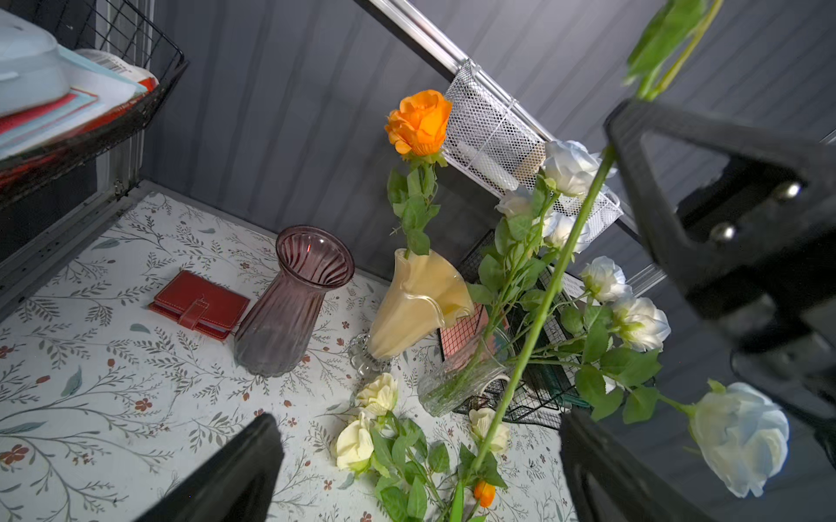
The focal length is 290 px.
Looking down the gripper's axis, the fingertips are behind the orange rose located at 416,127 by 28.2 centimeters.
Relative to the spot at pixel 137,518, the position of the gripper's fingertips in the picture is higher.
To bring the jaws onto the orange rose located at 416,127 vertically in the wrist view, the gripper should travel 6.5 centimeters up.
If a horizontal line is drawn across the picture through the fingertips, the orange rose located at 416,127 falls above it.
